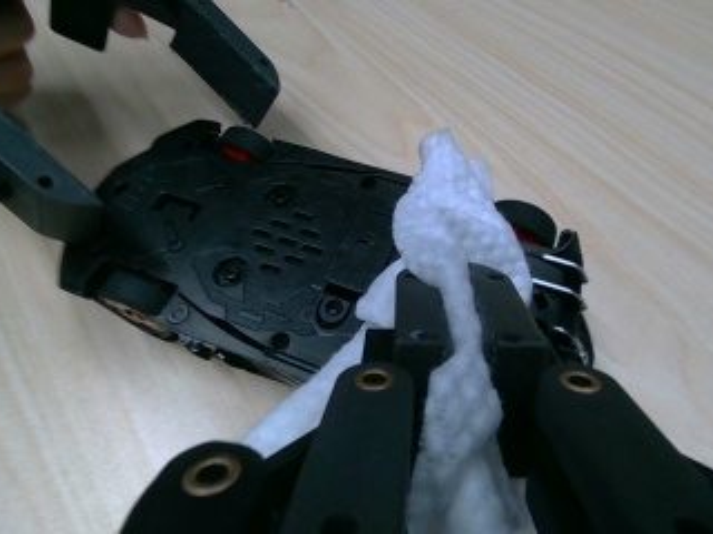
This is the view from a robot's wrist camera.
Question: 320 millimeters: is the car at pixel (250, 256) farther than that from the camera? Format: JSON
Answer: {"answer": false}

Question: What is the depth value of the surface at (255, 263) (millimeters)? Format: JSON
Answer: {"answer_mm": 137}

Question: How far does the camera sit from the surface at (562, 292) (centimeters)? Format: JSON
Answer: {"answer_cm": 10.5}

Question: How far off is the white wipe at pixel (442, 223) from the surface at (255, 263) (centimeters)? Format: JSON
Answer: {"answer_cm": 6.3}

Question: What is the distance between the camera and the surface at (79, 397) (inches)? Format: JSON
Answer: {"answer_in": 5.8}

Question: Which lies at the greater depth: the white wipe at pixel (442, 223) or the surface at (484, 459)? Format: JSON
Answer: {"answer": "white wipe at pixel (442, 223)"}

